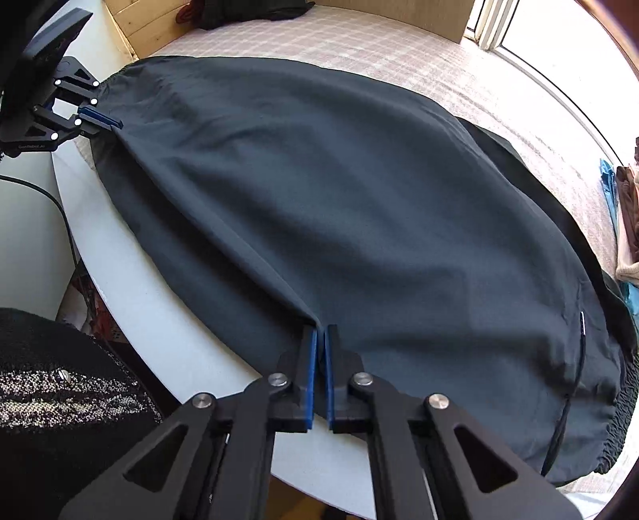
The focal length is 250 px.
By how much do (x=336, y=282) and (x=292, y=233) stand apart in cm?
3.5

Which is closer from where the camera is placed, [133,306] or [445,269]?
[445,269]

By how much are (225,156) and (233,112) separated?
51mm

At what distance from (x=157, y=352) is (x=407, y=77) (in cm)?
37.8

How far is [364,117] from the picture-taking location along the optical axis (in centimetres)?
14.9

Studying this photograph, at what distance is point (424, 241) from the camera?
4.94 inches

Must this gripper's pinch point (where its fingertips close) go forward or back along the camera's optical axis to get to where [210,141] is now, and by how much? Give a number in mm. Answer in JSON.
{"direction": "forward", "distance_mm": 27}

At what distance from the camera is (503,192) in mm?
123

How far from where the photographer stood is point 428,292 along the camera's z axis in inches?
4.67

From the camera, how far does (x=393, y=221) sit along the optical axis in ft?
0.425

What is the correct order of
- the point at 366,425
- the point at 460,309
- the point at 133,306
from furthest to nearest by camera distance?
1. the point at 133,306
2. the point at 460,309
3. the point at 366,425

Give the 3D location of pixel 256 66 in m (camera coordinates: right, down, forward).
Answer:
(-0.064, -0.205, 0.181)

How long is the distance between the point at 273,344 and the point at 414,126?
0.165 m

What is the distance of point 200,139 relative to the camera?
15.8 cm

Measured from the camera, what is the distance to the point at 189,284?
0.133 m

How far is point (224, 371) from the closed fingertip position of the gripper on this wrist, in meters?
0.068

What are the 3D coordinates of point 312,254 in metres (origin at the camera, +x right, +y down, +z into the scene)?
(-0.004, -0.007, 0.129)

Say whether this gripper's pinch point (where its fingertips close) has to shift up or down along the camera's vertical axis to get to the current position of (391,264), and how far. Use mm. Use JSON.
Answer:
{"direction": "up", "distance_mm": 38}

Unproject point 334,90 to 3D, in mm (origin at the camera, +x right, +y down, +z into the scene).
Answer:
(12, -139, 156)

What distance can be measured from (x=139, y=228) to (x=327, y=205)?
0.464ft

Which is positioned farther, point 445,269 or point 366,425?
point 445,269

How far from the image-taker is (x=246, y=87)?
17.3 cm

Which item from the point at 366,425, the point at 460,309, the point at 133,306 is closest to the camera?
the point at 366,425

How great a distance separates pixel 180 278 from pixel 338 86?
0.605ft

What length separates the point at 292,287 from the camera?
0.127 meters

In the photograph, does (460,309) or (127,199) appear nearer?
(460,309)

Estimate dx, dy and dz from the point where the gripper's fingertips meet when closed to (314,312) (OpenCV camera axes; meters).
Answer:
(-0.004, -0.014, -0.007)
